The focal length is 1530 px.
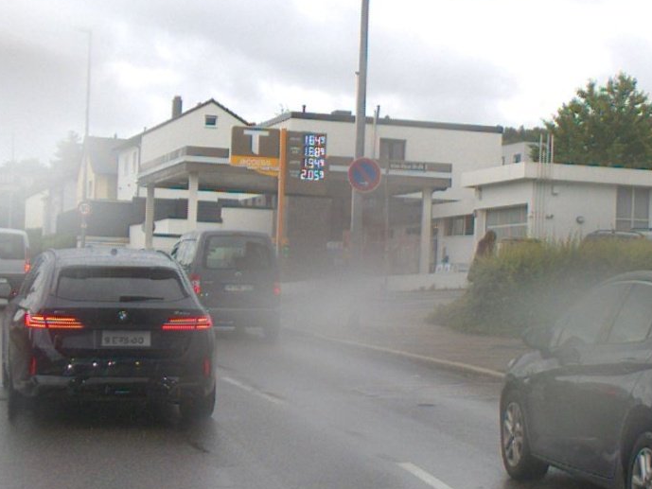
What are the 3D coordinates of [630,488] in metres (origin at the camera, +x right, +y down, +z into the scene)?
(1.72, 1.31, 8.71)

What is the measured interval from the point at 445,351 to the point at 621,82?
5165 cm

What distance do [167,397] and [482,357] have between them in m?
9.06

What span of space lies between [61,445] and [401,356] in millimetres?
10346

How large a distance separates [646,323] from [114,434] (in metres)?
5.33

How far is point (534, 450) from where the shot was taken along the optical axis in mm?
10493

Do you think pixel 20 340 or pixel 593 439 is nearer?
pixel 593 439

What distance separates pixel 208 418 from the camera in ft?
43.3

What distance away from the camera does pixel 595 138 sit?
232 ft

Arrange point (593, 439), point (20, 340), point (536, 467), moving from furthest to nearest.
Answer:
point (20, 340) > point (536, 467) > point (593, 439)

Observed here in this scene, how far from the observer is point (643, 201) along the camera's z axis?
172ft

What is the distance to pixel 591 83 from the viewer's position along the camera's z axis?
7293 cm

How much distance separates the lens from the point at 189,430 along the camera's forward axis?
42.3 feet

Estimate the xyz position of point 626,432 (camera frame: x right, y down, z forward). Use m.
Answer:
(1.46, 0.87, 7.46)

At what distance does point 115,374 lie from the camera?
500 inches

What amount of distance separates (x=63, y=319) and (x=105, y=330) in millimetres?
355

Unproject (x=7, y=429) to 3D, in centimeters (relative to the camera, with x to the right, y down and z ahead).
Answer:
(-262, 145, 1246)

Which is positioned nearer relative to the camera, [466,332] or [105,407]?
[105,407]

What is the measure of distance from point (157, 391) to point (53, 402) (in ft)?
3.39

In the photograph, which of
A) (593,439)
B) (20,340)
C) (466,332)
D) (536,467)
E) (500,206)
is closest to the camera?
(593,439)

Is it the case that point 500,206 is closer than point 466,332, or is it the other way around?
point 466,332

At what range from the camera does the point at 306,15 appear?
27.0m

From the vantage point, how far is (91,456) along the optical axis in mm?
12583
